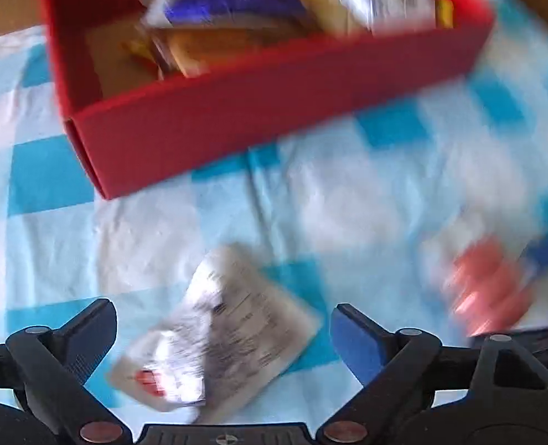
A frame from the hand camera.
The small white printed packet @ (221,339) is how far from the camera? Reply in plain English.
That's 17.8 cm.

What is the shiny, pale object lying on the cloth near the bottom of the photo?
A printed packet

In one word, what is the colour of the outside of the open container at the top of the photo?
Red

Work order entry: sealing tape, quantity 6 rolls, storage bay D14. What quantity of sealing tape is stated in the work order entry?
6 rolls

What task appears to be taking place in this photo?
A gripper appears to be collecting small items from a table, possibly to place them in a box.

